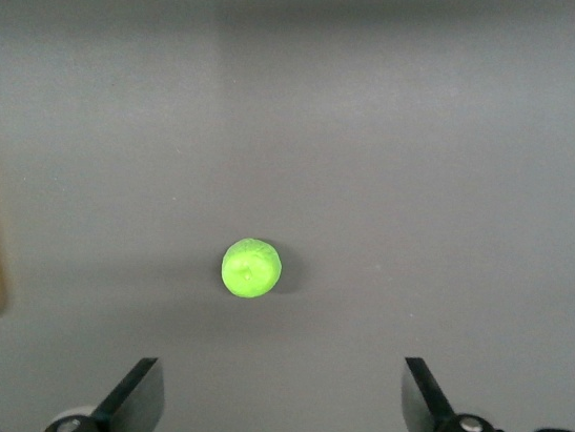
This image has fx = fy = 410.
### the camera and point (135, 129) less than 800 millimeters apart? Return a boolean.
true

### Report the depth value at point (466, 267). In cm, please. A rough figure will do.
approx. 55 centimeters

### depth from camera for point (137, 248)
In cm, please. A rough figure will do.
approx. 57 centimeters

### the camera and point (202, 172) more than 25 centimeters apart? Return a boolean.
true

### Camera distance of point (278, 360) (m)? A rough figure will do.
approx. 0.59 meters

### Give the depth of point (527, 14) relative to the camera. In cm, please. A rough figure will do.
approx. 49 centimeters

